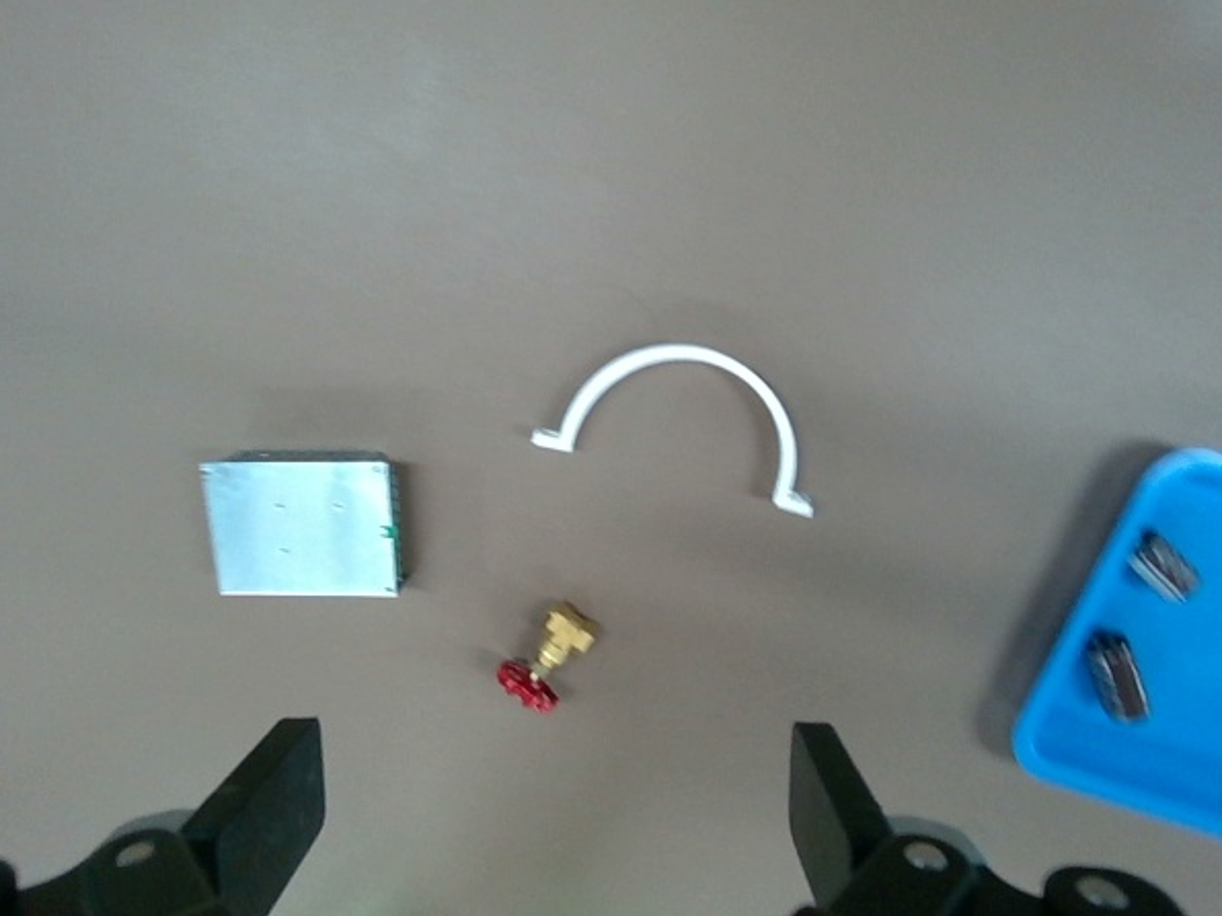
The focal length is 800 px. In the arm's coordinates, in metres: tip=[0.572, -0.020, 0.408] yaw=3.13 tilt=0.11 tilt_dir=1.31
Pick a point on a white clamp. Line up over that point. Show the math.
White clamp: pixel (621, 368)
Spot straight below the gripper: (608, 437)
Gap right in the picture ≈ 0.010 m
Gap up in the picture ≈ 0.050 m
Picture right, in the arm's axes = (cos(yaw), sin(yaw)) = (cos(3.13), sin(3.13)) = (-1.000, 0.012)
Picture up, in the arm's axes = (-sin(yaw), cos(yaw)) = (-0.012, -1.000)
Move = gap right × picture right + gap up × picture up = 0.010 × (-1.000, 0.012) + 0.050 × (-0.012, -1.000) = (-0.011, -0.050) m
New position = tip + move = (0.572, -0.020) + (-0.011, -0.050) = (0.561, -0.070) m
Distance to move = √((-0.011)² + (-0.050)²) = 0.051 m
Lined up before moving (within 0.02 m)? 0.051 ≥ 0.02, so no
